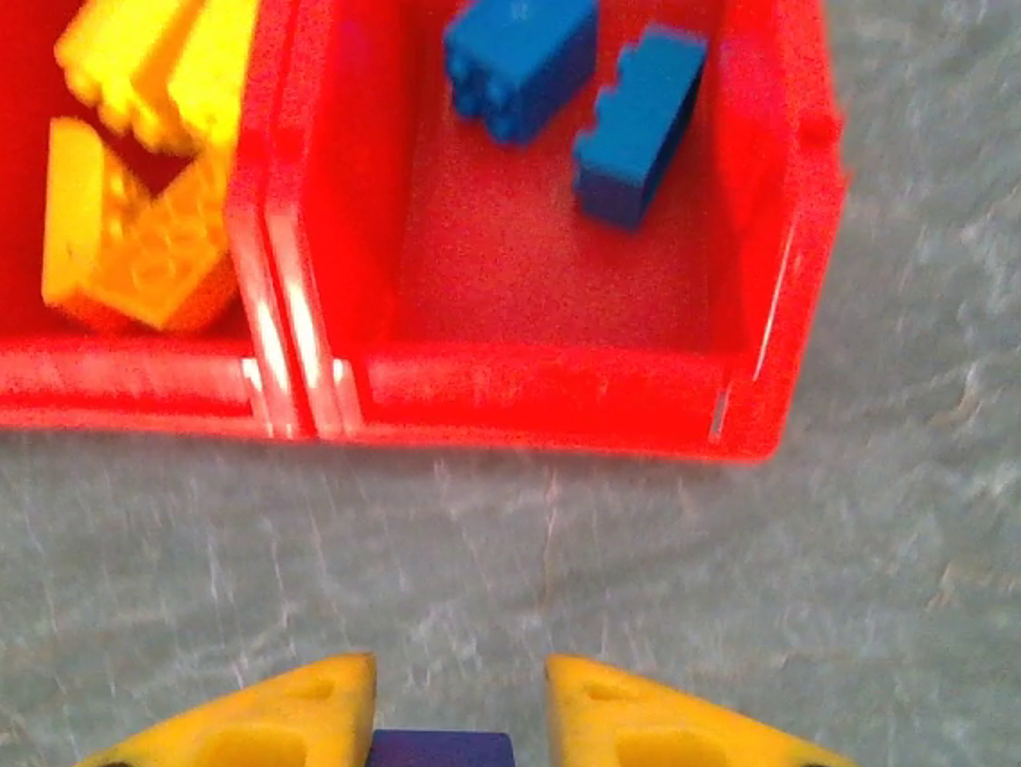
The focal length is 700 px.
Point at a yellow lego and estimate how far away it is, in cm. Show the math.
Position in the image: (94, 202)
Endpoints: (44, 222), (127, 227)
Apparent span = √((127 - 44)² + (227 - 222)²) = 83 px
True span ≈ 2.6 cm
Depth = focal length · true span / apparent span = 700 · 2.6 / 83 = 21.9 cm
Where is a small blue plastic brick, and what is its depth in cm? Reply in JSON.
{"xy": [517, 54], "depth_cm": 20.9}
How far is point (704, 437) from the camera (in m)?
0.173
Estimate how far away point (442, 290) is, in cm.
22.8
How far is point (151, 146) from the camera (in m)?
0.235
